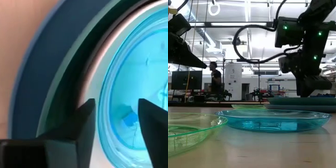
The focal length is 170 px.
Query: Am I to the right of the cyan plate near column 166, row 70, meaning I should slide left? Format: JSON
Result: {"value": false}
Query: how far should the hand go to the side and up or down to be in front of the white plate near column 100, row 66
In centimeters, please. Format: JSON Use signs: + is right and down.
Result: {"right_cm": -1.2, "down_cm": -2.6}
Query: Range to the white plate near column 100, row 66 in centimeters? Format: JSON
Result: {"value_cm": 10.0}
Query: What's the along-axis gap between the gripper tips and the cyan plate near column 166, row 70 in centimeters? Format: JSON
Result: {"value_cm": 5.2}
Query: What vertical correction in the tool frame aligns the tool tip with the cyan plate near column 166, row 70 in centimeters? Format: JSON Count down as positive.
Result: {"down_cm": -0.6}
